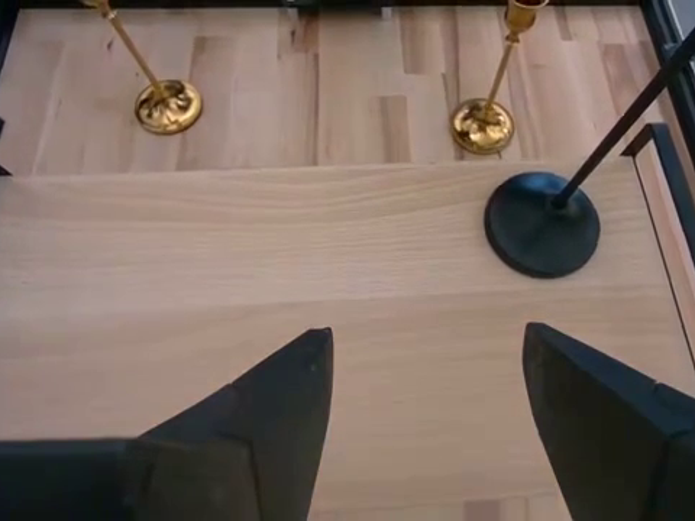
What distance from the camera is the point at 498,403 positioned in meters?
0.243

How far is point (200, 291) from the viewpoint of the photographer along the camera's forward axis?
27.3 cm

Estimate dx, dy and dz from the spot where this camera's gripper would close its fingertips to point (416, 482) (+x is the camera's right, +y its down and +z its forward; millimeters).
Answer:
(14, 92, 122)

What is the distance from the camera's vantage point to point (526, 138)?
1.532 feet

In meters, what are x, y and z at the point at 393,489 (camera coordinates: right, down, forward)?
(0.023, 0.114, 0.229)

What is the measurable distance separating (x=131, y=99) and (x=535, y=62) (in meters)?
0.434

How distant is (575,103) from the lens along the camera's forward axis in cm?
48.1

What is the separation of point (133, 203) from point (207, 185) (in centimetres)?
4.5

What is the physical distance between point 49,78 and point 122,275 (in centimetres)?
35.9

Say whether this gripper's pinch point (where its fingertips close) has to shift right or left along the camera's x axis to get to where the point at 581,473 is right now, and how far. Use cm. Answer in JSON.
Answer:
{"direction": "right", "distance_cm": 2.0}

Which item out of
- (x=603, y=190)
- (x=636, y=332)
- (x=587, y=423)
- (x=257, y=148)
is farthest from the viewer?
(x=257, y=148)

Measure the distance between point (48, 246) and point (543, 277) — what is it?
0.290 meters

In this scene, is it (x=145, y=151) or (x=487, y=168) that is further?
(x=145, y=151)

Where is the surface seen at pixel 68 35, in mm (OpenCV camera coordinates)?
(-304, -247, 536)

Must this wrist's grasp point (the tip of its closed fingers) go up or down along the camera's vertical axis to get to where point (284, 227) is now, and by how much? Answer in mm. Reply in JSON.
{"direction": "up", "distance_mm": 39}

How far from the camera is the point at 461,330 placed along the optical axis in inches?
10.17

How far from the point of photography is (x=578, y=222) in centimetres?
26.5

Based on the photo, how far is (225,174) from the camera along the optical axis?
30.0 cm

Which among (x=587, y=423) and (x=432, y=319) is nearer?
(x=587, y=423)

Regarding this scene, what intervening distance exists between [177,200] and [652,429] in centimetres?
28.2

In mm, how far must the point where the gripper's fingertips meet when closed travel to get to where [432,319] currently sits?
157

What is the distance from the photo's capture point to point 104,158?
47.6cm

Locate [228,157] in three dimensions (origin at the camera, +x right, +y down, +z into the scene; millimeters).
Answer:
(-116, -102, 471)

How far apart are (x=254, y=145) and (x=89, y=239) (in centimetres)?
22.2

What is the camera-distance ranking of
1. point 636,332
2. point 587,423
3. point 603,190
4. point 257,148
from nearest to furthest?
point 587,423 → point 636,332 → point 603,190 → point 257,148

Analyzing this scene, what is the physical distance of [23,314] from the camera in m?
0.272

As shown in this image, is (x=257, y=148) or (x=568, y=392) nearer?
(x=568, y=392)
